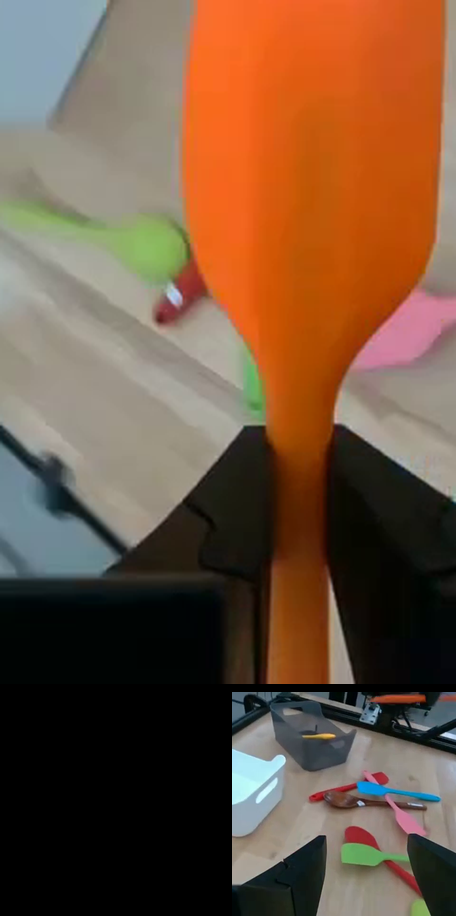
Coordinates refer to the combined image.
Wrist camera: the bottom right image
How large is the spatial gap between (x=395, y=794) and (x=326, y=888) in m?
0.26

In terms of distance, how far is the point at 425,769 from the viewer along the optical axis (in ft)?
1.81

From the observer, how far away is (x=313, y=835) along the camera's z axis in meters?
0.33

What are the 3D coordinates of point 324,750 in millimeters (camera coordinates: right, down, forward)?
(-40, -114, 427)

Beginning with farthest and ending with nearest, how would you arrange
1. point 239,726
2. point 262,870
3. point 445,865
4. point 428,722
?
point 428,722 → point 239,726 → point 262,870 → point 445,865

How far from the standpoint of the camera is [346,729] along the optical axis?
0.65m

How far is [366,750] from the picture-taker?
57.0 cm

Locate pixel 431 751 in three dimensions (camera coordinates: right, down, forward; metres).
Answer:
(0.278, -0.167, 0.636)

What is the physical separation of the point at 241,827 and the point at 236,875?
6.7cm

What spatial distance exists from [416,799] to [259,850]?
33.3 centimetres

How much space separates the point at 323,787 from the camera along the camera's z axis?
42.6 centimetres

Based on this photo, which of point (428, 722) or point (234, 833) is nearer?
point (234, 833)

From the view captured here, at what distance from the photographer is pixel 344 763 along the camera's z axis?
0.51 meters

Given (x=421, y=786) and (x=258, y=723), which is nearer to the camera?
(x=421, y=786)

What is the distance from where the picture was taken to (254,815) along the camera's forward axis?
0.30 metres

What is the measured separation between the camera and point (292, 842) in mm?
317

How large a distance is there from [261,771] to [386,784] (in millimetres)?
272
